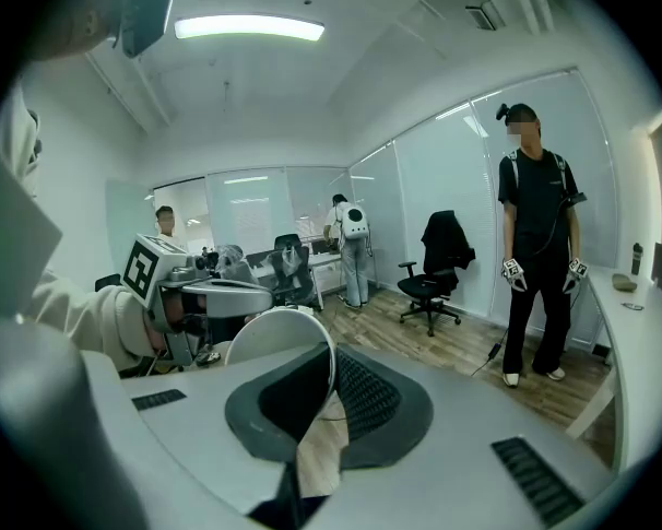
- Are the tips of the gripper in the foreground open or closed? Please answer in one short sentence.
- The tips of the gripper are closed.
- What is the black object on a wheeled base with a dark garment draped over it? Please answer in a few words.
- An office chair
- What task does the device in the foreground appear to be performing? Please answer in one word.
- Grasping
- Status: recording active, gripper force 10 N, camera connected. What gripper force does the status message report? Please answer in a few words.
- 10 N
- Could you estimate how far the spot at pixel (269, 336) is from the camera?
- 13 cm
